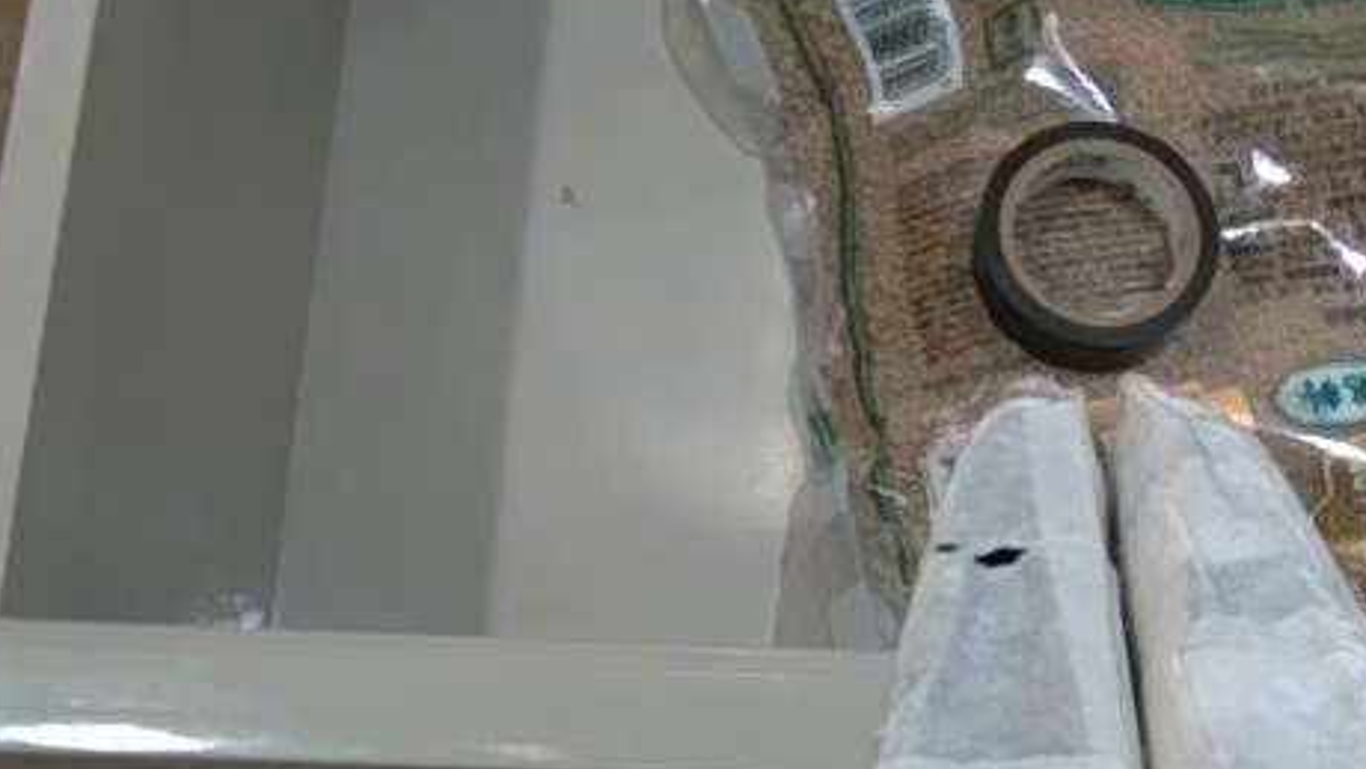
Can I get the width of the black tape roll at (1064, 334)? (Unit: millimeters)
Looks like 64 millimeters.
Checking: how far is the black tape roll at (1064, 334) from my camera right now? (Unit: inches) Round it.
The camera is 19 inches from the black tape roll at (1064, 334).
